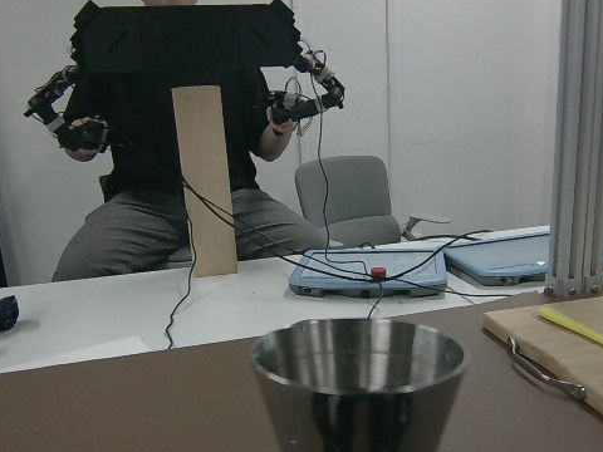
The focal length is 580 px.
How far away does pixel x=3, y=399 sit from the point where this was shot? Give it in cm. 54.7
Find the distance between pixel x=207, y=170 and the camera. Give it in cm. 122.2
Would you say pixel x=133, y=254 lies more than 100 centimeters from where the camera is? yes
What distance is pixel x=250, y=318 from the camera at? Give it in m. 1.002
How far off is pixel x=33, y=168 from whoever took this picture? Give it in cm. 229.7
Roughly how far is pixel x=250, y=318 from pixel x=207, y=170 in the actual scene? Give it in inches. 14.5
